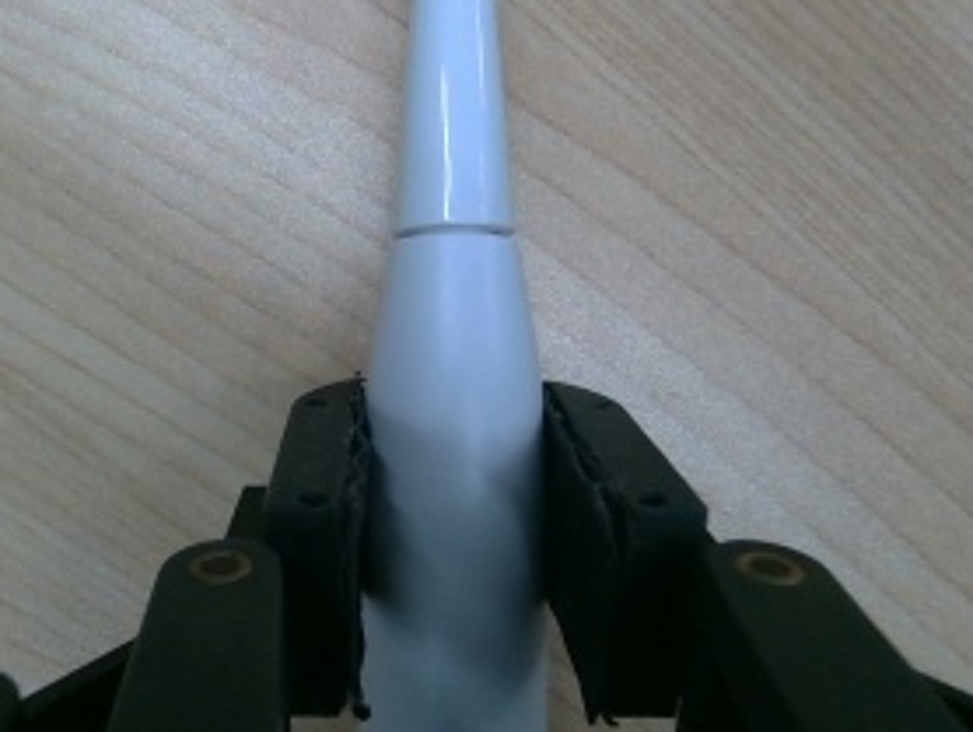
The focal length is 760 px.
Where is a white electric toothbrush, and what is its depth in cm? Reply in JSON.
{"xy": [453, 327], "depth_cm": 8.4}
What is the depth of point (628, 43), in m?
0.110
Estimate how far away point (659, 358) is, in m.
0.112
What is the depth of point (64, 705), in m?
0.063
